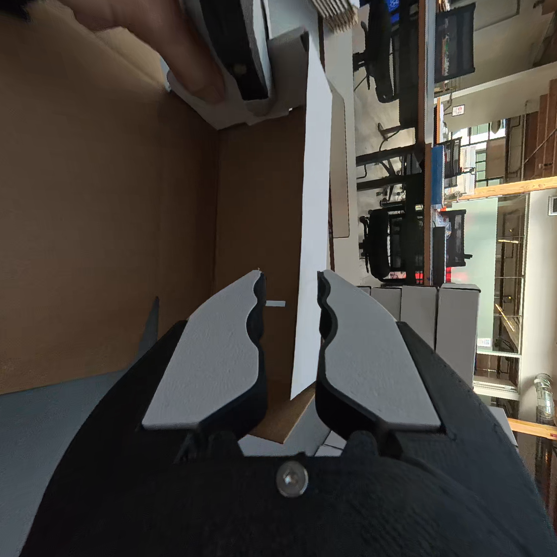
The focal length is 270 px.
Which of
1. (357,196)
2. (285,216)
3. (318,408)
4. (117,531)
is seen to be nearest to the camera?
(117,531)

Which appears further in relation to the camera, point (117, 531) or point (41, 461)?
point (41, 461)

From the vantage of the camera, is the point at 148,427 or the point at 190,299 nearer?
the point at 148,427

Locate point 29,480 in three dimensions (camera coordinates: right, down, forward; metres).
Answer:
(-0.122, 0.100, 0.136)

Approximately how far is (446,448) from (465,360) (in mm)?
432

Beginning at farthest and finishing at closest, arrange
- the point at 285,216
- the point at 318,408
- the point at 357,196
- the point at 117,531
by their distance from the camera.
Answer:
the point at 357,196 > the point at 285,216 > the point at 318,408 > the point at 117,531

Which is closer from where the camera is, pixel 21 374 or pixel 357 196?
pixel 21 374

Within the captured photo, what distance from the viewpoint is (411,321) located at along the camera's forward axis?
439 millimetres

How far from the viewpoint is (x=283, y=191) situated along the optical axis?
20.6 centimetres

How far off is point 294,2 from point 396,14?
233.9cm

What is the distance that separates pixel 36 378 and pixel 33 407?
0.01 m

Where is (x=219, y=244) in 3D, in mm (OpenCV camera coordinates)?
(-50, -28, 238)

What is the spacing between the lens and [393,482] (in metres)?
0.05

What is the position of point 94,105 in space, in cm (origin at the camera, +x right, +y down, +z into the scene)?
(-10.4, -9.8, 16.5)

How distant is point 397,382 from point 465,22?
9.785 feet

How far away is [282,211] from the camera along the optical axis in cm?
20.5

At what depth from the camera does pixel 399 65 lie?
1537 mm

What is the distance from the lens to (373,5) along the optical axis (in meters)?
1.85

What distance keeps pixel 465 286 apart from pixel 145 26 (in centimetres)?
48.5

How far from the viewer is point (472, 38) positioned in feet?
6.37

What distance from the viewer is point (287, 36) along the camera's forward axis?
0.16m

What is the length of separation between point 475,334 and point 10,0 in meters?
0.53

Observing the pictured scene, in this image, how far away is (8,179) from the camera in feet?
0.44
